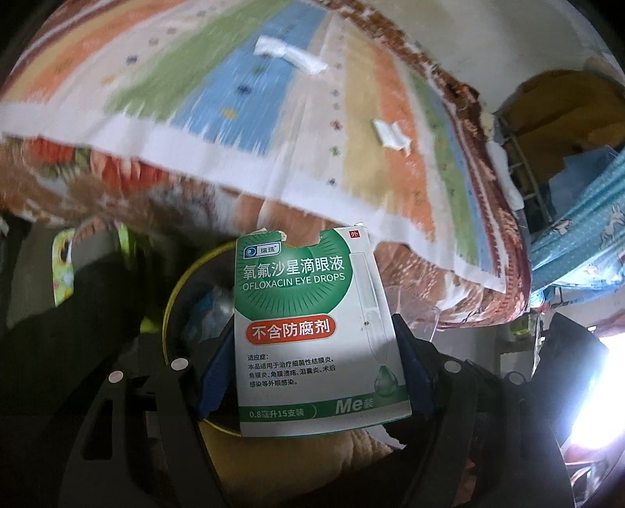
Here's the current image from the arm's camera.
The spot at pixel x=500, y=242 and the spot at pixel x=288, y=202: which of them is farther from the lens? -> The spot at pixel x=500, y=242.
The spot at pixel x=302, y=262 and the spot at pixel x=174, y=212: which of them is farther from the lens? -> The spot at pixel x=174, y=212.
Along the viewing direction, how far away is the spot at pixel x=283, y=186 in centimetres? -> Approx. 25.2cm.
is the spot at pixel x=236, y=142 further away than 40cm from cam
Return a boolean. -> False
